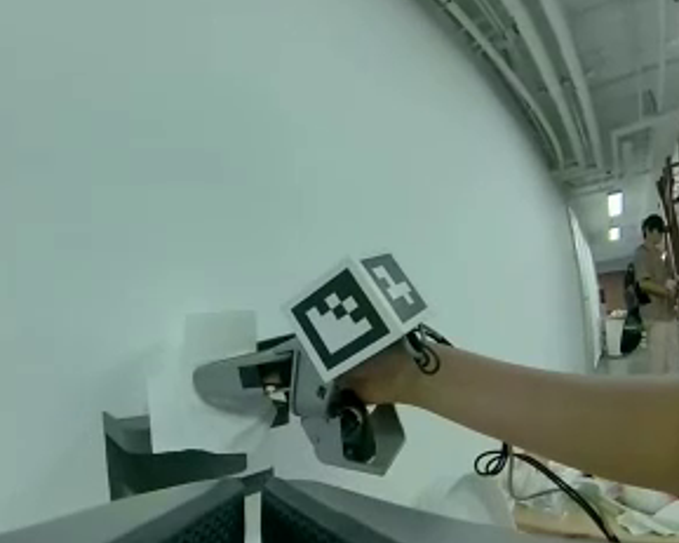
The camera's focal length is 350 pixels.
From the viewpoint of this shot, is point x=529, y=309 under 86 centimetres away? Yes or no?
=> no
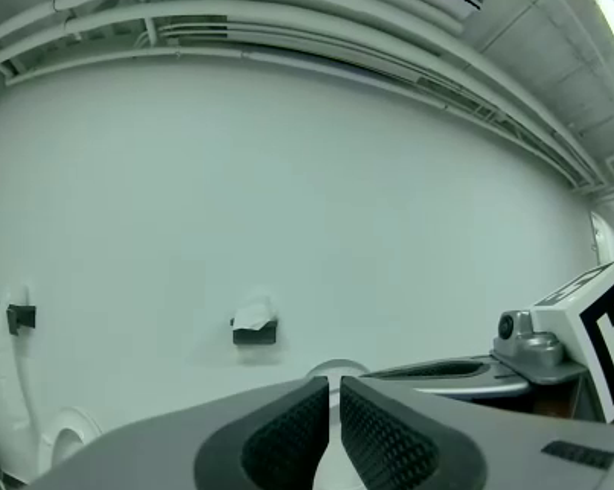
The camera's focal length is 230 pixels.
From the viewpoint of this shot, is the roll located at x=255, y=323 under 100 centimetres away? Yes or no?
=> yes
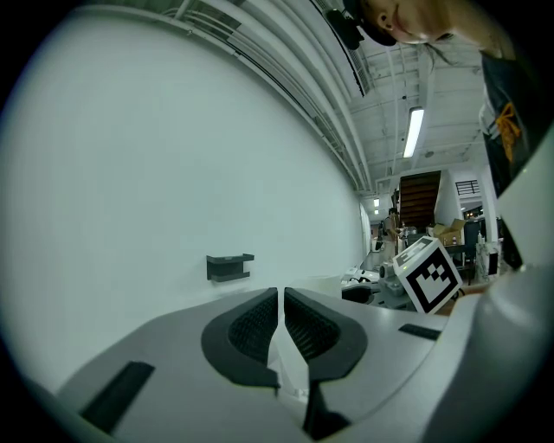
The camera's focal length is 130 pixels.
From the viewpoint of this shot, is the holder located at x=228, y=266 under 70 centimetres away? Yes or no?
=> yes
